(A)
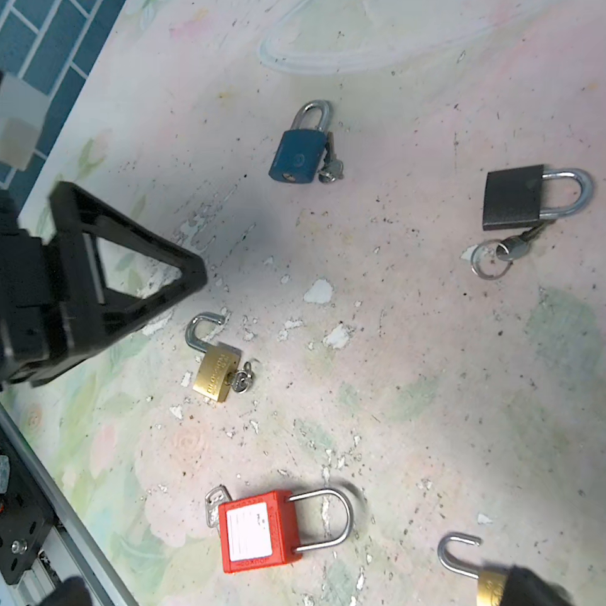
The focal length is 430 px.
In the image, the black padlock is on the right.
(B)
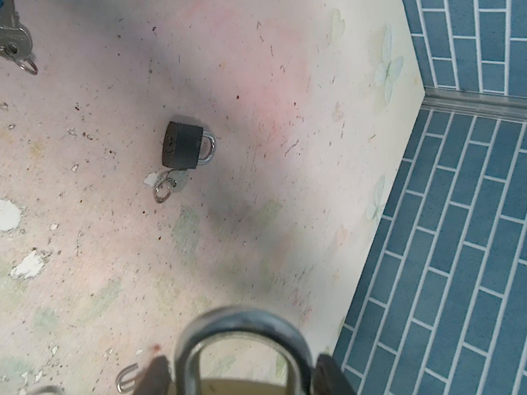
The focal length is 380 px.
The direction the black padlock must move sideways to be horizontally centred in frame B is right.
